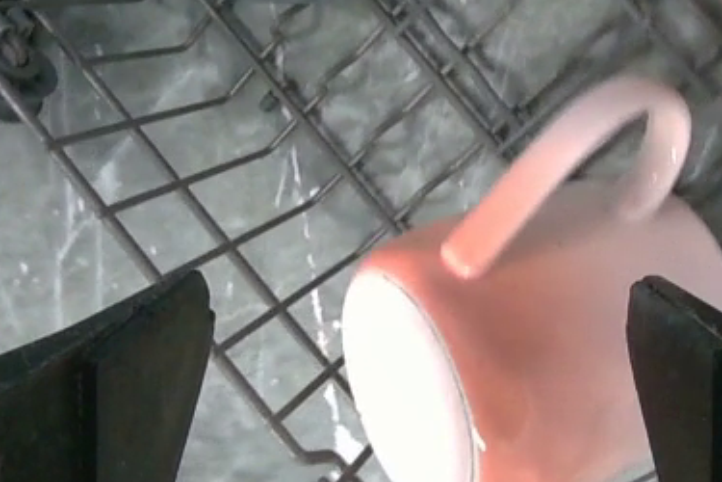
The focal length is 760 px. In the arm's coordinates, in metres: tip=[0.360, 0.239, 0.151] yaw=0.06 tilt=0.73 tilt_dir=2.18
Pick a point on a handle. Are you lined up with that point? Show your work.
Handle: at (593, 118)
Where the gripper would land, going straight down: (503, 227)
Gap right in the picture ≈ 0.017 m
Gap up in the picture ≈ 0.025 m
Picture right, in the arm's axes = (cos(yaw), sin(yaw)) = (cos(0.06), sin(0.06)) = (0.998, 0.060)
Picture up, in the arm's axes = (-sin(yaw), cos(yaw)) = (-0.060, 0.998)
Move = gap right × picture right + gap up × picture up = 0.017 × (0.998, 0.060) + 0.025 × (-0.060, 0.998) = (0.015, 0.026) m
Target = tip + move = (0.360, 0.239) + (0.015, 0.026) = (0.375, 0.265) m
Distance to move = √(0.015² + 0.026²) = 0.030 m
Lined up (within 0.02 m)? 0.030 ≥ 0.02, so no
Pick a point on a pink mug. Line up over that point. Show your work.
Pink mug: at (486, 359)
Where the gripper would land, going straight down: (503, 227)
Gap right in the picture ≈ 0.002 m
Gap up in the picture ≈ -0.028 m
Picture right, in the arm's axes = (cos(yaw), sin(yaw)) = (cos(0.06), sin(0.06)) = (0.998, 0.060)
Picture up, in the arm's axes = (-sin(yaw), cos(yaw)) = (-0.060, 0.998)
Move = gap right × picture right + gap up × picture up = 0.002 × (0.998, 0.060) + (-0.028) × (-0.060, 0.998) = (0.004, -0.028) m
Target = tip + move = (0.360, 0.239) + (0.004, -0.028) = (0.364, 0.211) m
Distance to move = √(0.004² + (-0.028)²) = 0.028 m
Lined up to begin with (within 0.02 m)? 0.028 ≥ 0.02, so no
